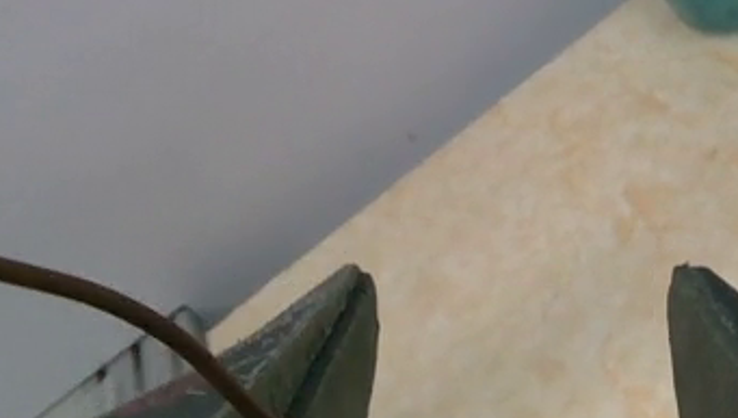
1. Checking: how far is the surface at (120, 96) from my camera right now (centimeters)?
67.3
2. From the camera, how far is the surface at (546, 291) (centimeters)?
50.3
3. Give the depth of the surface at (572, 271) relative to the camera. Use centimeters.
50.2
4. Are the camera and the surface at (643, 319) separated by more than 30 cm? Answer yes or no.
Yes
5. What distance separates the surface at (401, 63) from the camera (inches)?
28.0
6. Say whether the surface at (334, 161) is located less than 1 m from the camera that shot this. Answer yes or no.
Yes
